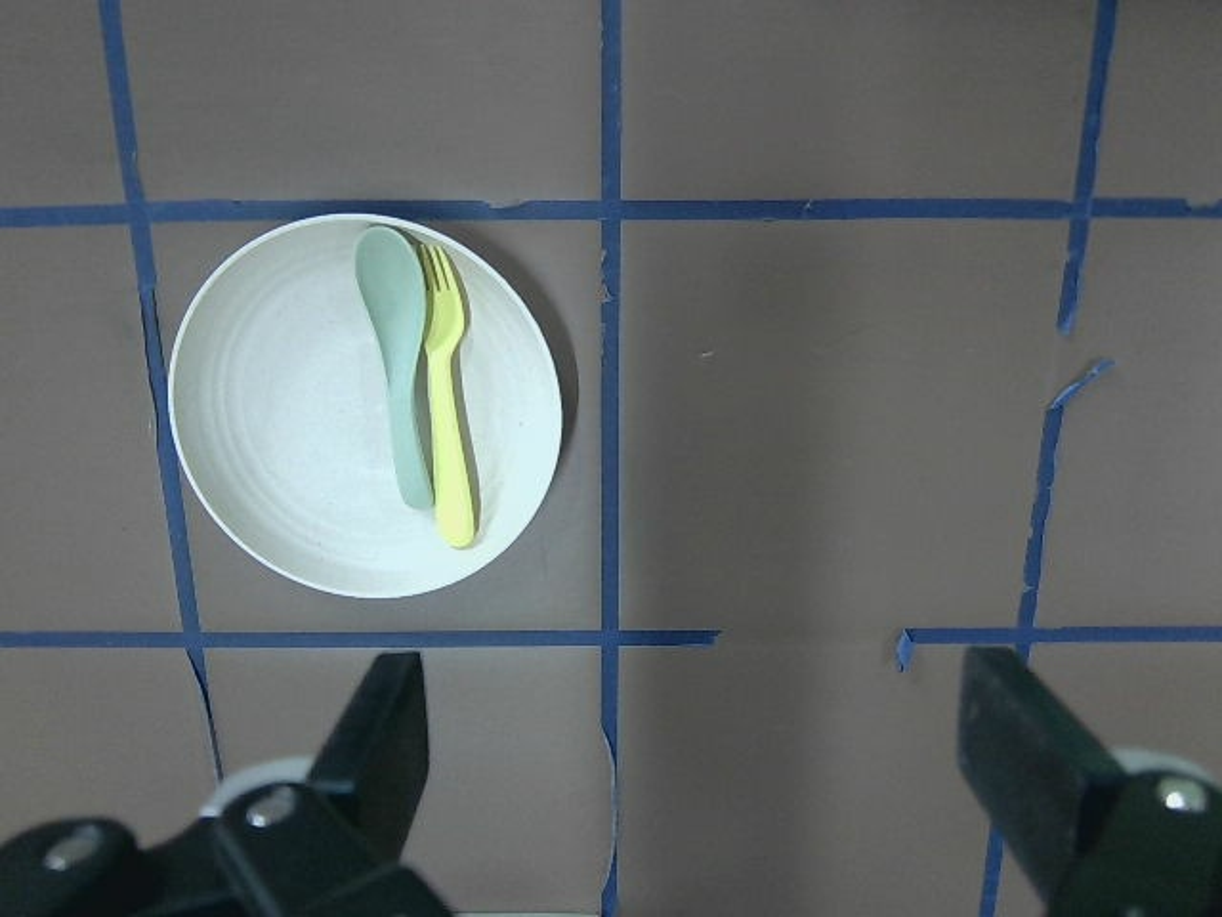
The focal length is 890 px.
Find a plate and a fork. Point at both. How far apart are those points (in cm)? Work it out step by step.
Plate: at (277, 381), depth: about 47.0 cm
Fork: at (447, 316), depth: about 44.9 cm
Offset across the image: about 9.9 cm
Depth offset = 47.0 - 44.9 = 2.1 cm
Straight-line distance = sqrt(offset across the image^2 + depth offset^2) = sqrt(9.9^2 + 2.1^2) = 10.1 cm
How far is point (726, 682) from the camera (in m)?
0.521
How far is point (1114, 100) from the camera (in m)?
0.438
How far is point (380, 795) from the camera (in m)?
0.120
